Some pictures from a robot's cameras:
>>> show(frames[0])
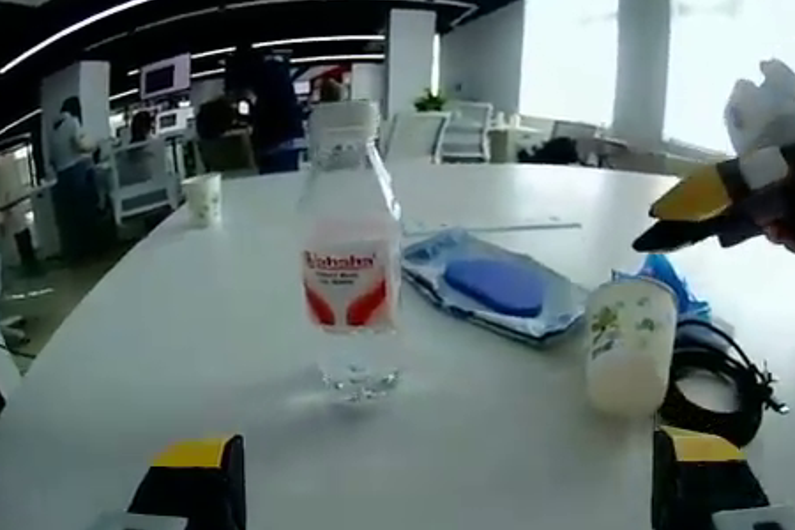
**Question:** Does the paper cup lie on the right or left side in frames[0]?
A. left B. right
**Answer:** B. right

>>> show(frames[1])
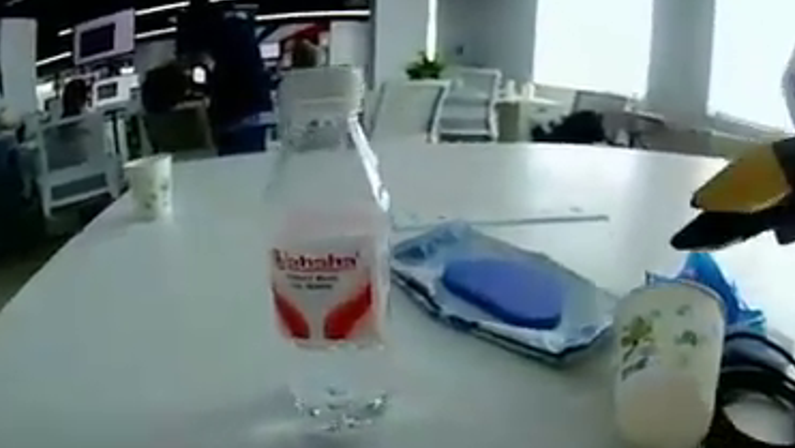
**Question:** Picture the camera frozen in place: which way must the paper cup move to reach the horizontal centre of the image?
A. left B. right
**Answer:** A. left

